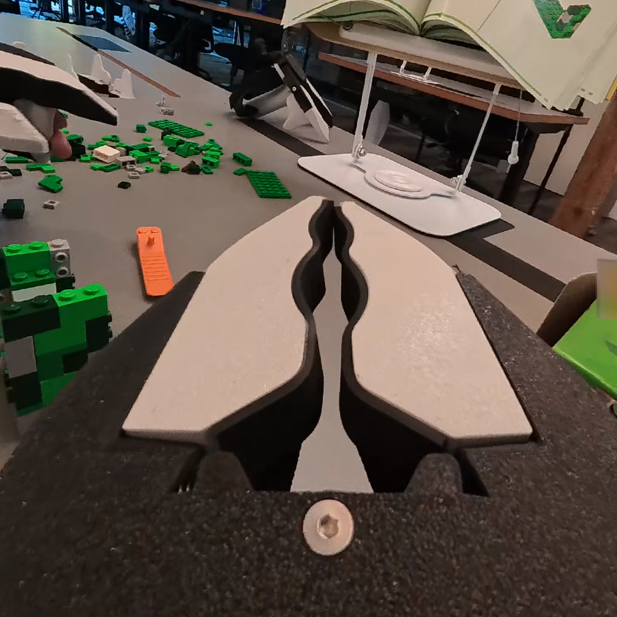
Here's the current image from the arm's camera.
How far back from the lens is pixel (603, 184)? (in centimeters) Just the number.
201.2
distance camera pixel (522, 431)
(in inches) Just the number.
2.6
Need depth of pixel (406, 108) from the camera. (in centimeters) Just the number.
189.5
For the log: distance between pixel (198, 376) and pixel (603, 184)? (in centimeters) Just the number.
256.2
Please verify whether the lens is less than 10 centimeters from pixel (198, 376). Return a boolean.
true
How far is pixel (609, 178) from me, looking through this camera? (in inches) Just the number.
78.1
